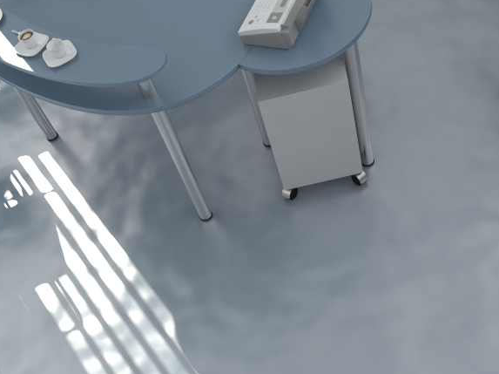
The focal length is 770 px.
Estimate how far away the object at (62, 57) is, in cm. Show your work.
Edge pixels: (42, 53), (76, 53)
Physical size ≈ 12.6 cm
Size in pixels = 76 - 42 = 34 px
Depth = focal length · physical size / size in pixels = 770 · 12.6 / 34 = 285.4 cm
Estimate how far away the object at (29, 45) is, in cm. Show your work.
Edge pixels: (15, 45), (45, 45)
Physical size ≈ 11.4 cm
Size in pixels = 45 - 15 = 30 px
Depth = focal length · physical size / size in pixels = 770 · 11.4 / 30 = 292.6 cm
